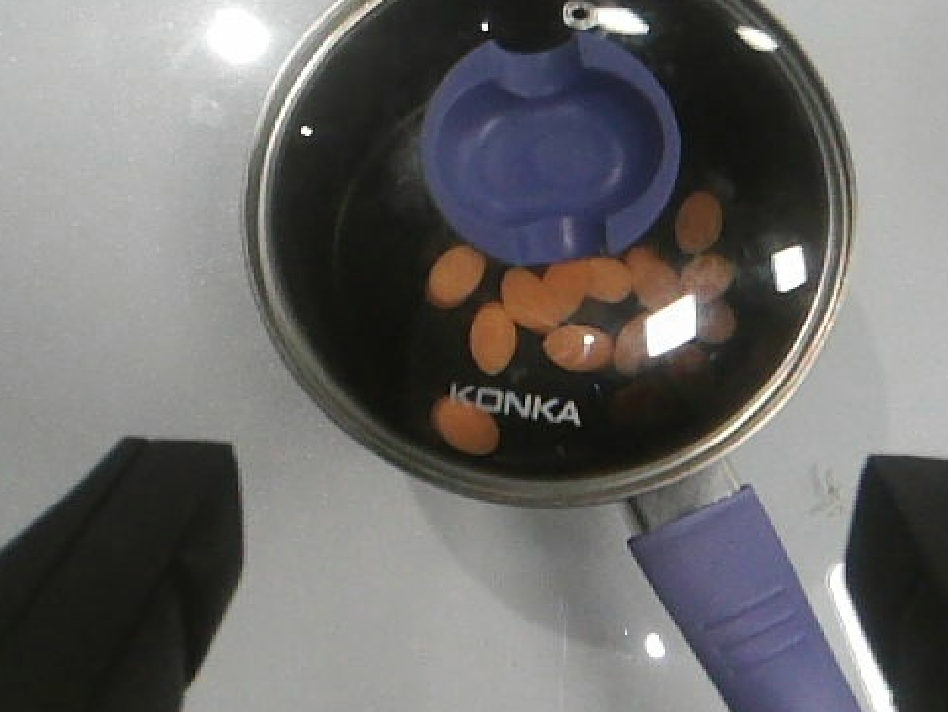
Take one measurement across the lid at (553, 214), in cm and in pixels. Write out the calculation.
Physical size ≈ 16.6 cm
Edge pixels: (262, 133), (836, 294)
Size in pixels = √((836 − 262)² + (294 − 133)²) = 596 px
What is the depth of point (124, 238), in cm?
36.0
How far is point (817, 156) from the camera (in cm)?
27.0
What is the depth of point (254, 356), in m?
0.353
